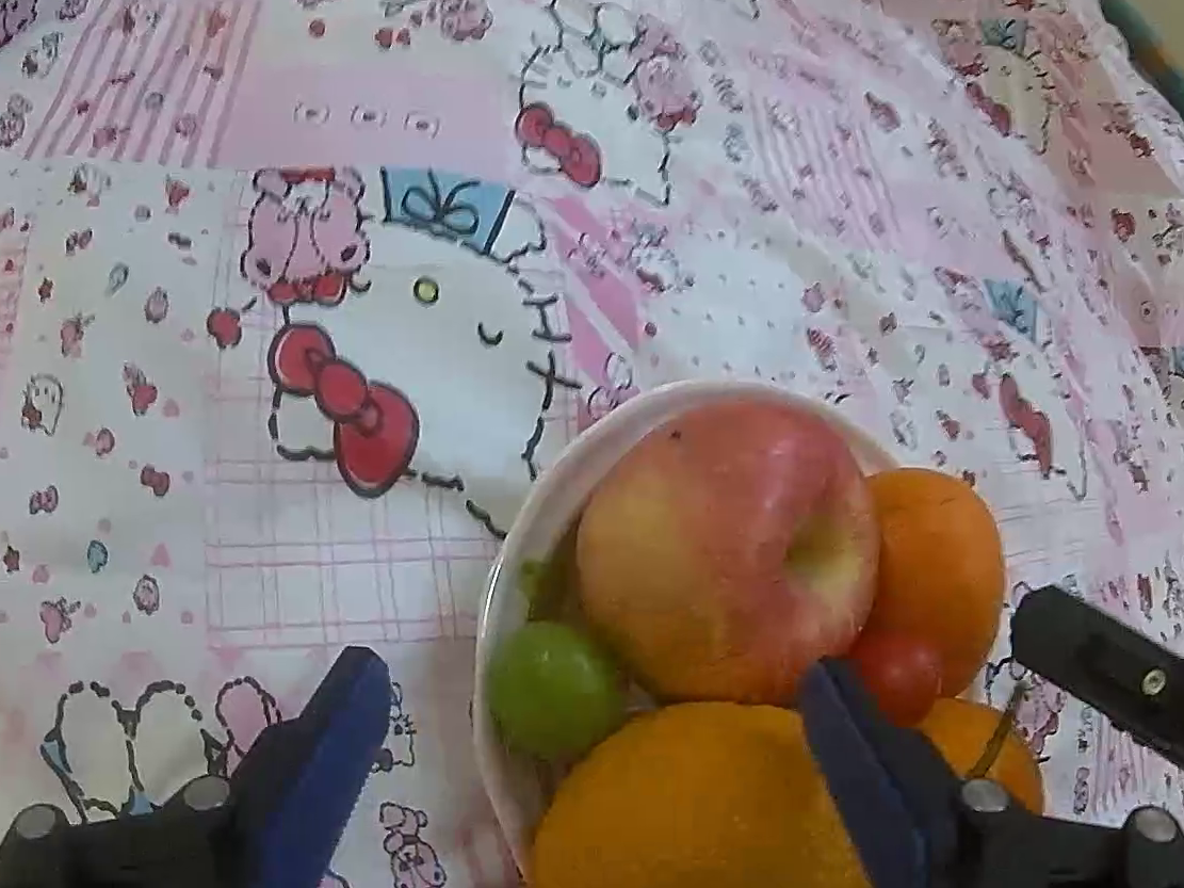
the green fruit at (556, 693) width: 3.3 centimetres
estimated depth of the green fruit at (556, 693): 14.7 centimetres
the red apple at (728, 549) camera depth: 14.3 centimetres
